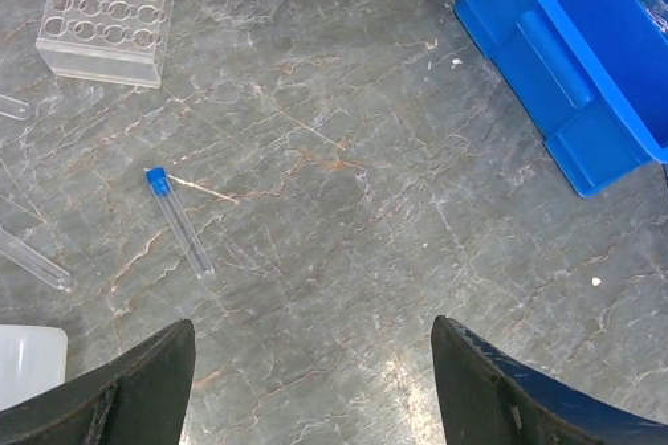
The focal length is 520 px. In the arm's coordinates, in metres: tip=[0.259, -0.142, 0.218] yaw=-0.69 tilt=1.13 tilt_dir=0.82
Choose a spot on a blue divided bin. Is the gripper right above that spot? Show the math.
Blue divided bin: pixel (619, 99)
Where the gripper would land: (279, 368)
Gap right in the picture ≈ 0.209 m
Gap up in the picture ≈ 0.163 m
Picture right, in the arm's axes = (cos(yaw), sin(yaw)) = (cos(-0.69), sin(-0.69)) = (0.771, -0.637)
Picture up, in the arm's axes = (-sin(yaw), cos(yaw)) = (0.637, 0.771)
Move = gap right × picture right + gap up × picture up = 0.209 × (0.771, -0.637) + 0.163 × (0.637, 0.771) = (0.265, -0.007) m
Goal = tip + move = (0.259, -0.142) + (0.265, -0.007) = (0.524, -0.149) m
Distance to move = √(0.265² + (-0.007)²) = 0.265 m
Lined up (within 0.02 m)? 0.265 ≥ 0.02, so no
